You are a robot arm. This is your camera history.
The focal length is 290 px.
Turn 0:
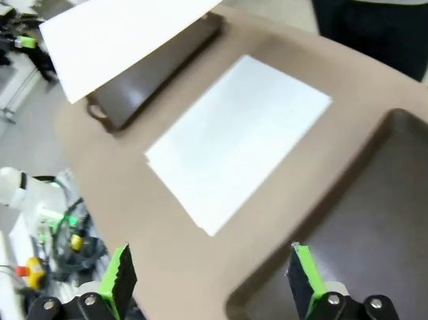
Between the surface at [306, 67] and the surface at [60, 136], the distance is twenty-eight inches.
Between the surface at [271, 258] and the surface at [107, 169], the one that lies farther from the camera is the surface at [107, 169].
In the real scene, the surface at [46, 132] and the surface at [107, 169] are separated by one hundred eight inches, point to point.
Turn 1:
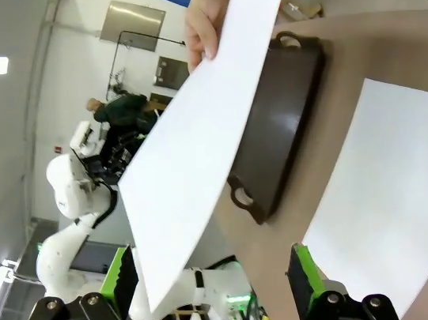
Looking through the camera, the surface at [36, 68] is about one hundred thirty-five inches away.
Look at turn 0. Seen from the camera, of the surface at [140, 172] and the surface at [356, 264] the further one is the surface at [140, 172].
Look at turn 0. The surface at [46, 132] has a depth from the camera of one hundred ten inches.
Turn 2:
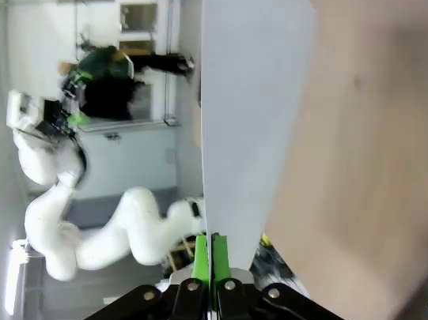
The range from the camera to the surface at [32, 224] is twenty-nine inches.
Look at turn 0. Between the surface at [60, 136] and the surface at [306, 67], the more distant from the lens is the surface at [60, 136].
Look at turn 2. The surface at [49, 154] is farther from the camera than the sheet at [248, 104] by nineteen inches.
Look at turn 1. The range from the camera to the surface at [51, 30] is one hundred thirty-eight inches.
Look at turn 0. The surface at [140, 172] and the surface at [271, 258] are thirteen inches apart.
